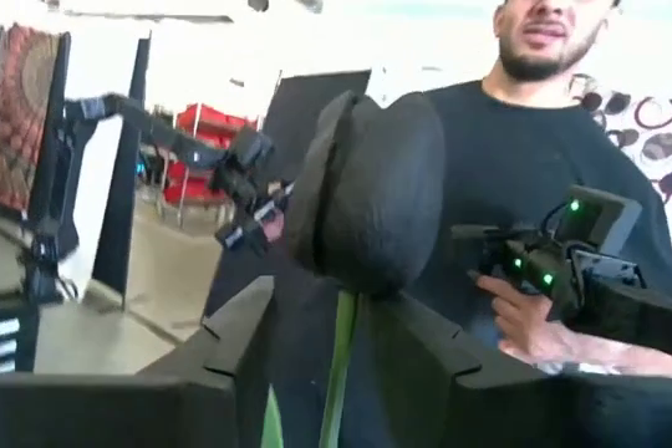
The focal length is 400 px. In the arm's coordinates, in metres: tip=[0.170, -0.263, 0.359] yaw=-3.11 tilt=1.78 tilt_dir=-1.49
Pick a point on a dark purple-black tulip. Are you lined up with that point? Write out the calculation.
Dark purple-black tulip: pixel (365, 198)
Going straight down, the gripper lands at: (323, 297)
Error right in the image ≈ 0.003 m
Error up in the image ≈ -0.009 m, ignoring height (the point only appears above the landing spot because of the viewpoint)
Image right, in the arm's axes = (cos(yaw), sin(yaw)) = (cos(-3.11), sin(-3.11)) = (-1.000, -0.032)
Image up, in the arm's axes = (-sin(yaw), cos(yaw)) = (0.032, -1.000)
Move = error right × image right + error up × image up = 0.003 × (-1.000, -0.032) + (-0.009) × (0.032, -1.000) = (-0.003, 0.009) m
Goal = tip + move = (0.170, -0.263) + (-0.003, 0.009) = (0.167, -0.254) m
Length of the move = √((-0.003)² + 0.009²) = 0.009 m
Lined up (within 0.02 m)? 0.009 < 0.02, so yes
